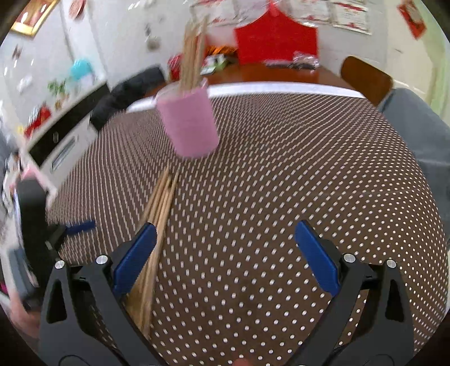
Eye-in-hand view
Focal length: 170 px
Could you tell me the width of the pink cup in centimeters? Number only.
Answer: 7.7
